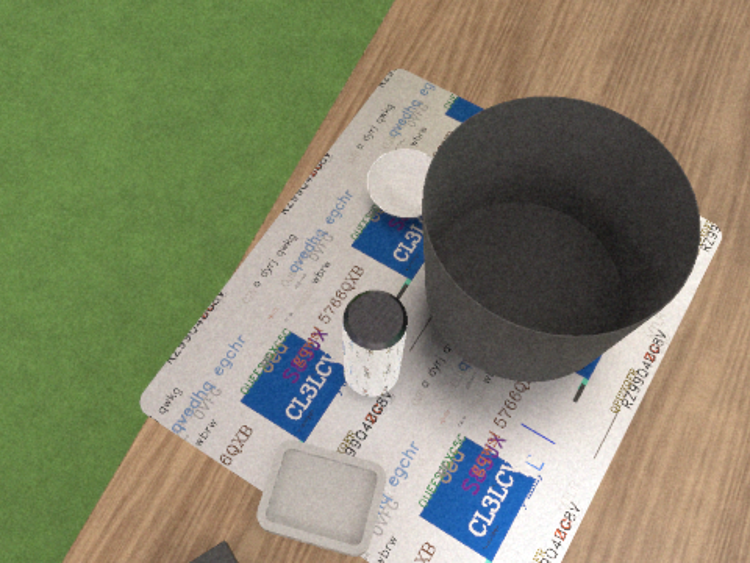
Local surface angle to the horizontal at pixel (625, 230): 84 degrees
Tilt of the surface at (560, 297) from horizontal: 0 degrees
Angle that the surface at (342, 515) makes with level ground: 0 degrees
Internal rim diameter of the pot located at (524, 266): 226 millimeters
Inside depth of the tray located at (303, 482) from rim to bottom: 8 millimeters
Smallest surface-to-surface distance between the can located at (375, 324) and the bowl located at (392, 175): 134 millimeters
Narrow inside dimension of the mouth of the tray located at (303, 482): 66 millimeters
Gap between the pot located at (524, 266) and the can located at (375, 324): 38 millimeters
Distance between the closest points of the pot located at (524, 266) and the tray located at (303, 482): 132 millimeters
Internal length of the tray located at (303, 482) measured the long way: 87 millimeters
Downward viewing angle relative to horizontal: 65 degrees
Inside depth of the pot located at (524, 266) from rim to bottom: 154 millimeters
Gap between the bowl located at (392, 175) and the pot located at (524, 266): 19 millimeters
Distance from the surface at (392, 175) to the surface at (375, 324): 260 millimeters
